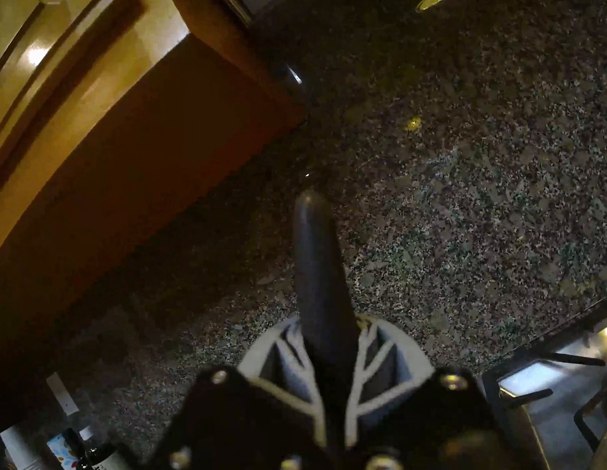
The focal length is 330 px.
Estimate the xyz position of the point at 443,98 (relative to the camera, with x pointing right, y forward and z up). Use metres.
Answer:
(0.193, 0.419, 0.192)

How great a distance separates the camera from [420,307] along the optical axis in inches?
18.25

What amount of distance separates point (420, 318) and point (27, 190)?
50.3 centimetres

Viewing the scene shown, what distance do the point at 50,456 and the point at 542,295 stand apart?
1193 mm

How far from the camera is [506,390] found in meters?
0.34

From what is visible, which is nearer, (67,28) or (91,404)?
(67,28)

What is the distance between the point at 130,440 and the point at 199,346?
34.9 cm

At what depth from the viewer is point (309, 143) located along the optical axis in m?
0.48

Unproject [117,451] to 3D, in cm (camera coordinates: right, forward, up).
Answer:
(-42.2, 65.8, -48.2)

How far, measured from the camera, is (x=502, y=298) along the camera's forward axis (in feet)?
1.40

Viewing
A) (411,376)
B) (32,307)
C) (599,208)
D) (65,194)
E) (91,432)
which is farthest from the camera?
(91,432)

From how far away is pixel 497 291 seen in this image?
42.8 centimetres

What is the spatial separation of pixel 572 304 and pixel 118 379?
0.85m

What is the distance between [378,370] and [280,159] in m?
0.45

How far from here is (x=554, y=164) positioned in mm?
384

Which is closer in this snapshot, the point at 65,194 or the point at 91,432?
the point at 65,194

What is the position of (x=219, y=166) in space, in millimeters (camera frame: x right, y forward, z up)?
(-125, 479, 100)

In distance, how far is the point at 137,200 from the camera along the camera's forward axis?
42.7 cm

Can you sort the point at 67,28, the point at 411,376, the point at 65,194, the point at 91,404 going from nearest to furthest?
the point at 411,376 → the point at 67,28 → the point at 65,194 → the point at 91,404

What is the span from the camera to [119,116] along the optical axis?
0.26 meters

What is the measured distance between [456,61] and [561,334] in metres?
0.39

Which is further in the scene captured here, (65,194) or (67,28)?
(65,194)

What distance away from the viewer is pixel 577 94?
1.187ft
